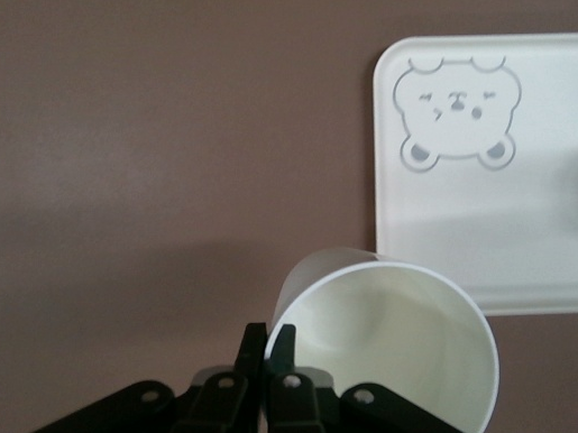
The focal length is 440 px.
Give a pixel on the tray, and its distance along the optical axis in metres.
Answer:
[562,150], 0.345 metres

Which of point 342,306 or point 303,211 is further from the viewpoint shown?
point 303,211

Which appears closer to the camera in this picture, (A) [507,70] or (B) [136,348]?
(A) [507,70]

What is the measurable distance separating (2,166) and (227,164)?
18.5 cm

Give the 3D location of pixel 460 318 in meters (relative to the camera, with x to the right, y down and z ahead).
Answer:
(0.065, 0.038, 0.164)

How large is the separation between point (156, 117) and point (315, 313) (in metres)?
0.220

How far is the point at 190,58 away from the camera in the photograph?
345 mm

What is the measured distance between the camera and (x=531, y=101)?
341 millimetres

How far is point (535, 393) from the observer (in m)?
0.367

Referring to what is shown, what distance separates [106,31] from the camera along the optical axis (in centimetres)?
34.4

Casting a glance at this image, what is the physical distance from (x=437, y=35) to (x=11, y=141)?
0.355m

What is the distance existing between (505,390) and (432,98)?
0.831 ft

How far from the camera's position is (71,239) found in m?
0.361

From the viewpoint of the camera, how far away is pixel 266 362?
5.32 inches

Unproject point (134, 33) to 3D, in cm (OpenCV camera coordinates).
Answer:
(-12.4, -14.7, 34.4)

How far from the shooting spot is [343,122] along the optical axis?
0.348 m

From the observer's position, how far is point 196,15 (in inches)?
13.43

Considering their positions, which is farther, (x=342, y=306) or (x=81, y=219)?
(x=81, y=219)

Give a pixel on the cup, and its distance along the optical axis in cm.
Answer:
(394,342), 21.2 cm
